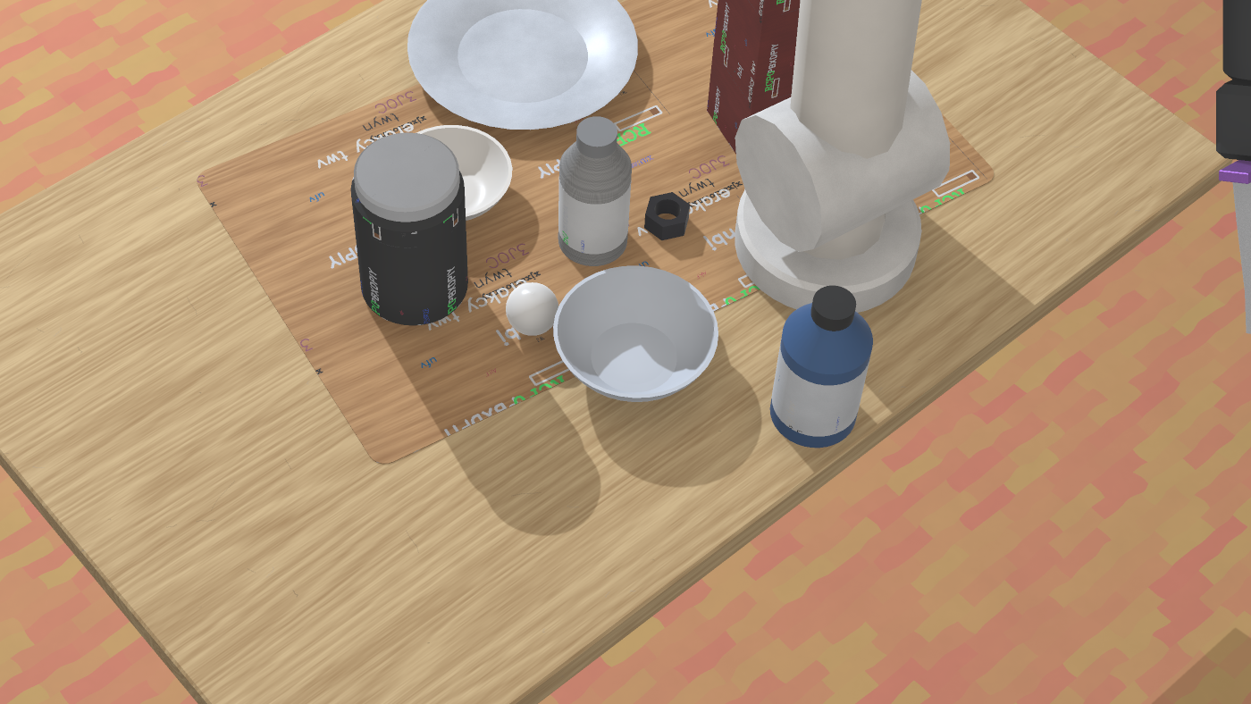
* **the plate near column 523, row 58 distance from viewpoint:** 172cm
* **point column 774, row 132 camera range:** 148cm
* **the bowl near column 635, row 332 distance to camera:** 156cm
* **the bottle near column 594, row 195 range from camera:** 153cm
